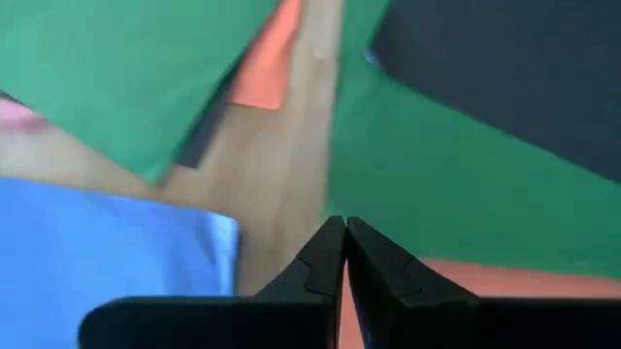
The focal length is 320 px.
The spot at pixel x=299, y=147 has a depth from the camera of 18.5 cm.
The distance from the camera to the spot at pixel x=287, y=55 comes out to 19.4 cm.
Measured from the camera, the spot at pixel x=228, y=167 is 18.4 cm away.
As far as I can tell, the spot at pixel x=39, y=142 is 18.8 cm from the camera.
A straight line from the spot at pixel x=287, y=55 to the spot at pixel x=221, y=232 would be 11.3 cm long.
